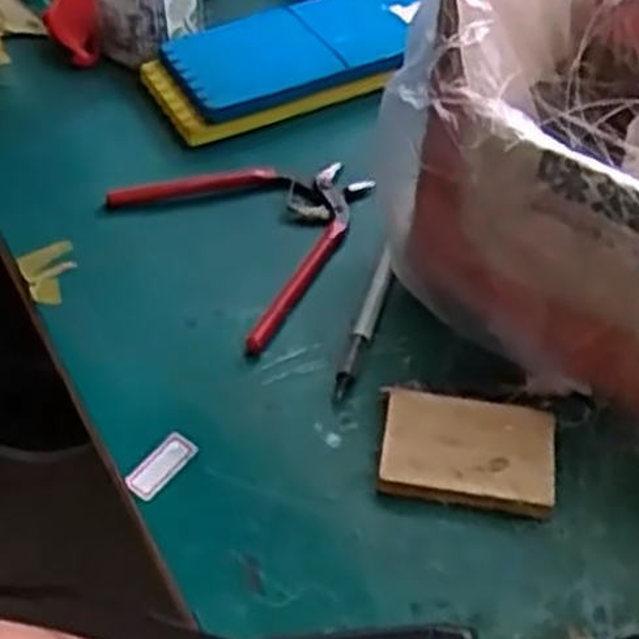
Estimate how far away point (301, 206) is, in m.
0.55
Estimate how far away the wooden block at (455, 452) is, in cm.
45.0
